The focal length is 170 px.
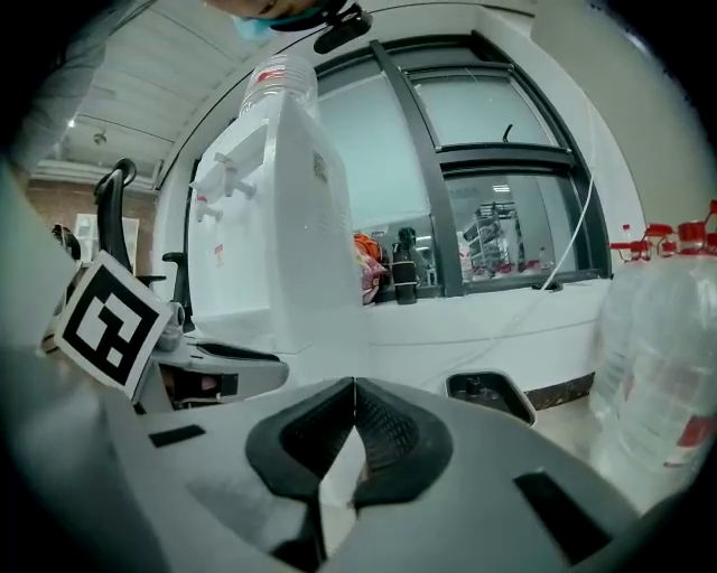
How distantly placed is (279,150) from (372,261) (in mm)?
467

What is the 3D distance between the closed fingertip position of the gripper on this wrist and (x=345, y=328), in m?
0.212

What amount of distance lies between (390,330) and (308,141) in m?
0.495

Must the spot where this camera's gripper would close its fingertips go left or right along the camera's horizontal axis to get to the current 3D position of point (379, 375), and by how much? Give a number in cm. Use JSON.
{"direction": "right", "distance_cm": 7.2}

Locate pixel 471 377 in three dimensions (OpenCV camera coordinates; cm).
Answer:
(31.1, 23.9, 38.2)

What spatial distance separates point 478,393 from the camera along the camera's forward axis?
357mm

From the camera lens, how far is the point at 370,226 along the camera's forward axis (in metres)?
0.826

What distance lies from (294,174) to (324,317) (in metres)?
0.220

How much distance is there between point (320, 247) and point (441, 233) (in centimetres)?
56.7

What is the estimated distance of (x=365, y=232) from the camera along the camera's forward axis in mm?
836

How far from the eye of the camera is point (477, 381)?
14.48 inches

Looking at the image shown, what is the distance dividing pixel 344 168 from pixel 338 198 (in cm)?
15.4

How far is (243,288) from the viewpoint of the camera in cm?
24.0

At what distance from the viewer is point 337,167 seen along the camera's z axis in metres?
0.375

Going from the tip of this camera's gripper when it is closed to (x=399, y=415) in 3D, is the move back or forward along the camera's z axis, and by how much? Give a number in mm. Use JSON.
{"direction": "back", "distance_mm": 42}

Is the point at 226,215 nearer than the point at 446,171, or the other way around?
the point at 226,215

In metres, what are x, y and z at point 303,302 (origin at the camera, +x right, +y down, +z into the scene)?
(-0.070, 0.016, 0.210)

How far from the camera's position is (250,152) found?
213 mm

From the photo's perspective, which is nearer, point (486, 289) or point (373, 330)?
point (373, 330)

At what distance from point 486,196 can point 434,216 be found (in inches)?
15.91

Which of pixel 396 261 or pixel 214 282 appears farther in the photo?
pixel 396 261

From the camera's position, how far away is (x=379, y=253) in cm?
75.2

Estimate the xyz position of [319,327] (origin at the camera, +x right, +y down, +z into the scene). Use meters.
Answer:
(-0.055, 0.054, 0.239)

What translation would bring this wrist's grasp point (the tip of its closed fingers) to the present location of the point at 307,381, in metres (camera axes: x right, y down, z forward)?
(-0.056, 0.060, 0.084)

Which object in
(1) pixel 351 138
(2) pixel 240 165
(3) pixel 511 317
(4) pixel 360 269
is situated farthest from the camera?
(1) pixel 351 138

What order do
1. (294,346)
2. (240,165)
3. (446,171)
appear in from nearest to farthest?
1. (294,346)
2. (240,165)
3. (446,171)

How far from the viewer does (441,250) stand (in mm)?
632
